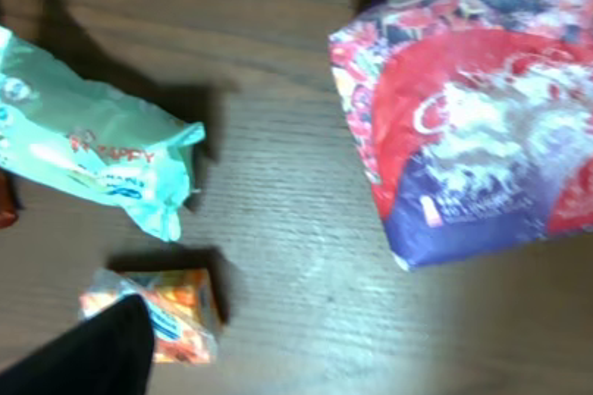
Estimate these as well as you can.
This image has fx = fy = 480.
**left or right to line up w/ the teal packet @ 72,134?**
Left, no doubt.

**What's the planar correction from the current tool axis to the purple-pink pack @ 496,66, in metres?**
Go 0.052 metres right and 0.021 metres up.

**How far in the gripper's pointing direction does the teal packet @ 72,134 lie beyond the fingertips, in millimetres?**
That'd be 138 millimetres.

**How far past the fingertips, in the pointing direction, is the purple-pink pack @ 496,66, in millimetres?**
Approx. 118 millimetres.

